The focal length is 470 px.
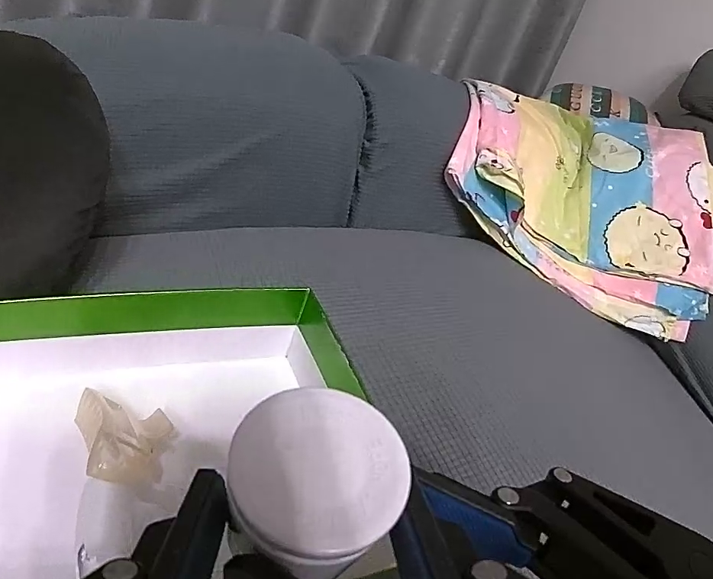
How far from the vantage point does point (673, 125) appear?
1036 millimetres

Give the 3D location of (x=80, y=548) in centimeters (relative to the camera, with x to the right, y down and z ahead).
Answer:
(-12.7, 11.6, 16.4)

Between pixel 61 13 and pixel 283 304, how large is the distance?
0.757 metres

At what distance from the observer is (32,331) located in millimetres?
242

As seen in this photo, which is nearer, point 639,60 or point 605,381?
point 605,381

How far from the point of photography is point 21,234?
0.258 metres

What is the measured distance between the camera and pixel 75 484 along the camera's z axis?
0.711 ft

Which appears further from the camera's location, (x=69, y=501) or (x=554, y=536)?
(x=69, y=501)

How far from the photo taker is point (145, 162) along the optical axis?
0.448m

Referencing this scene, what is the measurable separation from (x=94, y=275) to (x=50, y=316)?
0.427 ft

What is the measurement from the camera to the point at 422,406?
0.373m

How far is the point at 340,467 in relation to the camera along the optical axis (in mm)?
90

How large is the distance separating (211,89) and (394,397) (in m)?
0.375

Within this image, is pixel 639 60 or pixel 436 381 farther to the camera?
pixel 639 60

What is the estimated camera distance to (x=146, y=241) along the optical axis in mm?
429

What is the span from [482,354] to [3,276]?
43.3 cm

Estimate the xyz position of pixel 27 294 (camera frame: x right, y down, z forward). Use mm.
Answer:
(-223, -6, 264)

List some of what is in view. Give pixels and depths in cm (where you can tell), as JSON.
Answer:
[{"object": "green box", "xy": [114, 309], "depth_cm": 26.4}, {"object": "grey sofa", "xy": [504, 400], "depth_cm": 42.0}, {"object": "folded cartoon-print cloth", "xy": [595, 202], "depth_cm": 76.8}, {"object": "white jar", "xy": [321, 469], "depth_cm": 8.9}, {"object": "crumpled clear wrapper", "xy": [122, 435]}]
